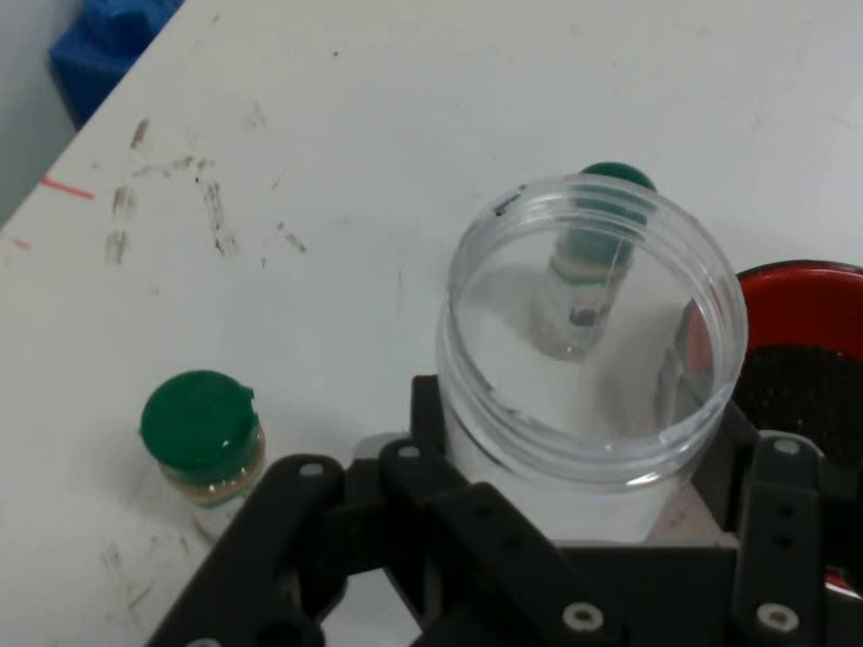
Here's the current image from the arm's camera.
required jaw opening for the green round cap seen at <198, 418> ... 1.5 inches
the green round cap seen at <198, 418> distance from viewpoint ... 10.8 inches
